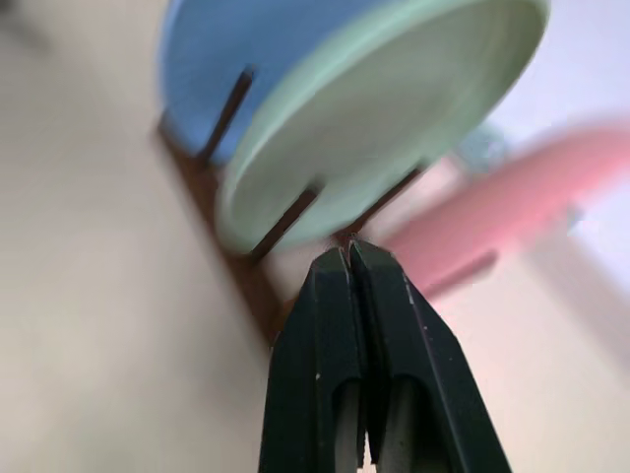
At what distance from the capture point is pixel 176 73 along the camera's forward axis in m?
0.196

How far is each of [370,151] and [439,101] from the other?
4.7cm

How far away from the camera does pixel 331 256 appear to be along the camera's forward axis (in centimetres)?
8.3

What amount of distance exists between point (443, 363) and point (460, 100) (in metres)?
0.203

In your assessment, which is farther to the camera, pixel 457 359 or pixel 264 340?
pixel 264 340

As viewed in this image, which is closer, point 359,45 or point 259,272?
point 359,45

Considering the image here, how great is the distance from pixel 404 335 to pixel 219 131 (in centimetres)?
19.8

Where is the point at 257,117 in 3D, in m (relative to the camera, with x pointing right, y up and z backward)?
(-0.018, 0.041, -0.135)

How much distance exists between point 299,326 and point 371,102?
14.2cm

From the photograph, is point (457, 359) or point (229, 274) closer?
point (457, 359)

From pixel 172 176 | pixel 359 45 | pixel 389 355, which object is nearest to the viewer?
pixel 389 355

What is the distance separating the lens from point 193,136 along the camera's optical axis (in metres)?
0.239

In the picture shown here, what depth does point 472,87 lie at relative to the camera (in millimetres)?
218

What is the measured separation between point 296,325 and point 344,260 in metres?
0.020

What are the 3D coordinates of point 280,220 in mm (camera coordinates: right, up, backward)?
(-16, 8, -208)

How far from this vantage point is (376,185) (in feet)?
0.863

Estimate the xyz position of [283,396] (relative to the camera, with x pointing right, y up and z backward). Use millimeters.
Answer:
(-4, -24, -58)

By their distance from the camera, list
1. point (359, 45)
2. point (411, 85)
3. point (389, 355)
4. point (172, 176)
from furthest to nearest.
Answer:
point (172, 176), point (411, 85), point (359, 45), point (389, 355)

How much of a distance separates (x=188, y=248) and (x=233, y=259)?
29 mm

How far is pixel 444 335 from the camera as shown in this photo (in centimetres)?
6.6

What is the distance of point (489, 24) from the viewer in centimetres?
17.0

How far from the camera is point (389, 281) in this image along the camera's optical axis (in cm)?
7.2

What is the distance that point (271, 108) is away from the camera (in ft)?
0.425
